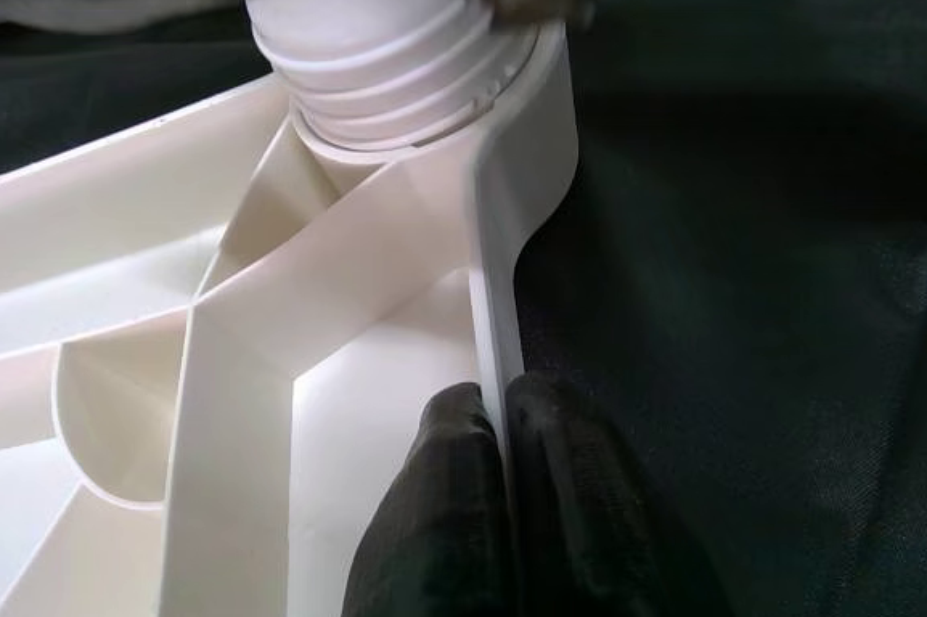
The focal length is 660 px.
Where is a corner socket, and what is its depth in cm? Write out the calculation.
Location: (412, 98)
Edges: (275, 72), (516, 72)
Apparent size = 516 − 275 = 241 px
Real size ≈ 4.3 cm
Depth = focal length × real size ÷ apparent size = 660 × 4.3 ÷ 241 = 11.8 cm
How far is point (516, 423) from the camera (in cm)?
8.1
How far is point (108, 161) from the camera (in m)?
0.184
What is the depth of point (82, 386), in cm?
14.3
